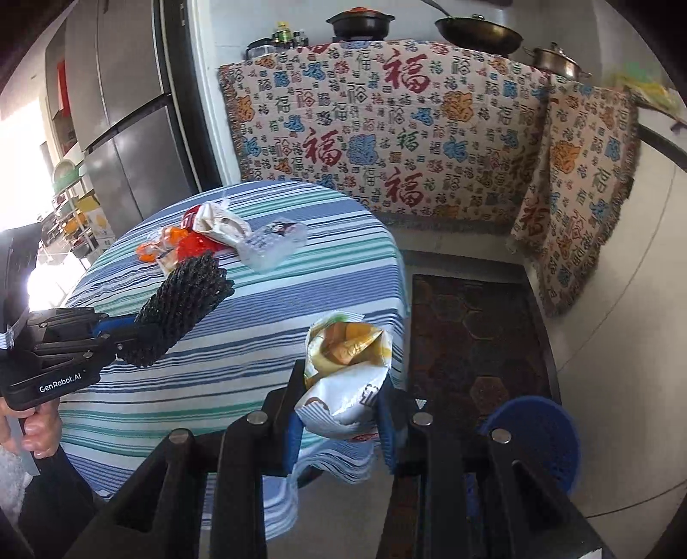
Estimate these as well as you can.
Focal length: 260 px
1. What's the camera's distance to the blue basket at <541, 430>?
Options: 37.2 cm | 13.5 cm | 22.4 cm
37.2 cm
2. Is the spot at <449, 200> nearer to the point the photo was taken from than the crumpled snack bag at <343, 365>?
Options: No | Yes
No
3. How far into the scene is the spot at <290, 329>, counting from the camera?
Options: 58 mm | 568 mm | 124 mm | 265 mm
265 mm
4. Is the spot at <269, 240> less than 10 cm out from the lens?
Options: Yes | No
No
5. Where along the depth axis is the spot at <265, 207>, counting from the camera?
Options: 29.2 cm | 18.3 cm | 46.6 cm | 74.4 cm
46.6 cm
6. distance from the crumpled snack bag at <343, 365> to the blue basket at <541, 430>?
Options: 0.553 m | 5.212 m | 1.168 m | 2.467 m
0.553 m
